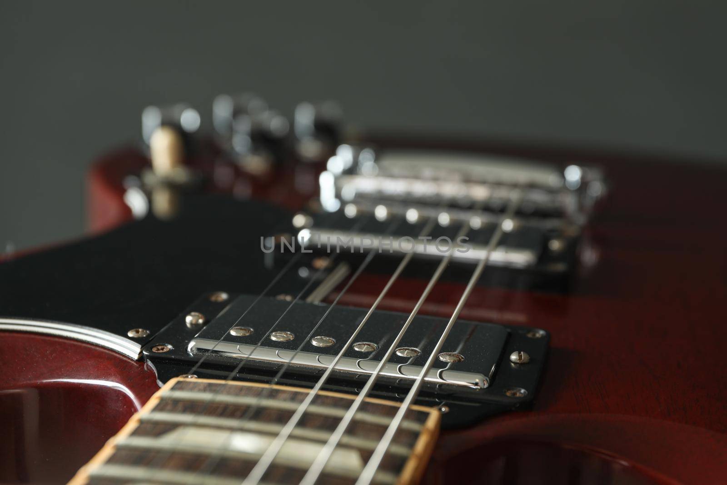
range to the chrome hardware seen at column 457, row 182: 38cm
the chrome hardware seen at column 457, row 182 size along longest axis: 9cm
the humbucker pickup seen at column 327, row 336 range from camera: 27cm
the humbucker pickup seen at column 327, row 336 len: 9cm
